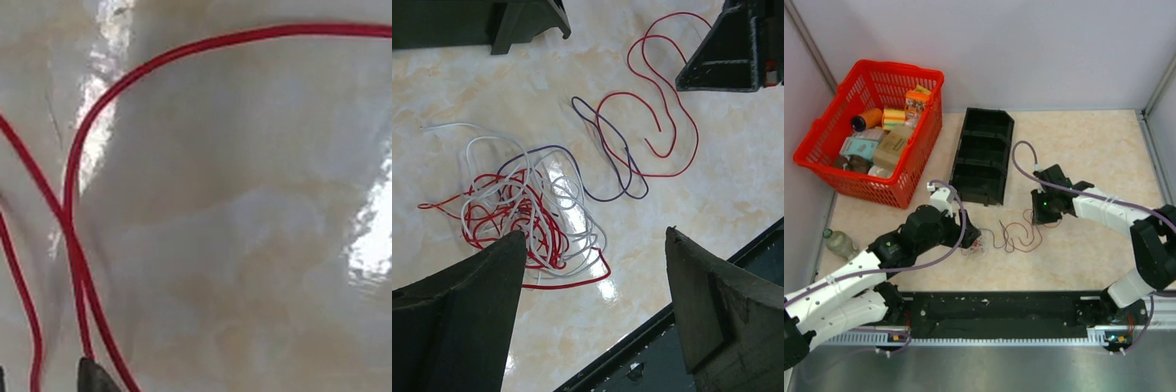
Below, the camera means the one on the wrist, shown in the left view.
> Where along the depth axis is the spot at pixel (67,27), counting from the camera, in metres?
0.145 m or so.
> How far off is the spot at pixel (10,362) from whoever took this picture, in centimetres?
17.3 cm, roughly.
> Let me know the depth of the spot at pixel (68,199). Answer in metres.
Maybe 0.157 m.
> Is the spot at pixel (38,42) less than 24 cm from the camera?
yes
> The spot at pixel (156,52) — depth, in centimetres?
I'd estimate 14.5 cm.
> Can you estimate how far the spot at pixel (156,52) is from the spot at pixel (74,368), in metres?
About 0.076 m, straight-line.
